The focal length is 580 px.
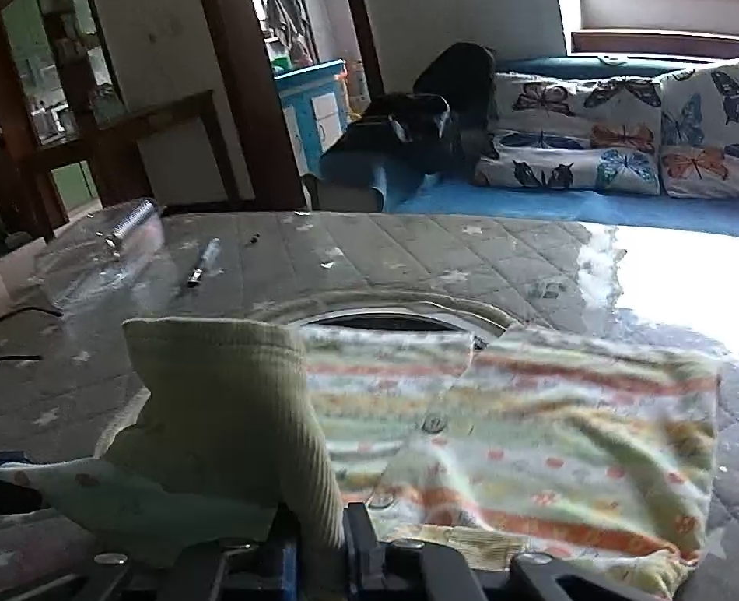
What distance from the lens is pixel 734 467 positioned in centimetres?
26.5

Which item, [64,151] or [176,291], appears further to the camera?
[64,151]

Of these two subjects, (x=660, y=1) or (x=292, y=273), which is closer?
(x=292, y=273)

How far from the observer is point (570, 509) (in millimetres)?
255

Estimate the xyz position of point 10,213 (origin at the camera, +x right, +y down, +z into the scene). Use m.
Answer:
(-2.909, -0.806, 4.076)

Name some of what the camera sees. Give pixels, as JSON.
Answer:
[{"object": "round recessed ring", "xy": [381, 314]}, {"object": "green ribbed cuff", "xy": [240, 397]}]

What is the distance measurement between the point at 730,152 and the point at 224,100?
7.680 feet

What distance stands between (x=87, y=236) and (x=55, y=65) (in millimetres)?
3626

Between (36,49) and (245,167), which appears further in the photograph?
(36,49)

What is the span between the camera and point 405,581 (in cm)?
8.7

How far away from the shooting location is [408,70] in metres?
2.27

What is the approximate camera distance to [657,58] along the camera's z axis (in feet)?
5.85

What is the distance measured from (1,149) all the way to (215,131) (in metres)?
2.46

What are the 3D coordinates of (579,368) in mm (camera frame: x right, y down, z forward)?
(132, 40, 345)

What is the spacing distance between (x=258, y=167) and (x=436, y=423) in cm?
279.9

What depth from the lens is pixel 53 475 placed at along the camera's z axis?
0.638ft

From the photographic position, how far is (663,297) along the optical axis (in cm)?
43.6

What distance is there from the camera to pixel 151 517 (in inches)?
6.52
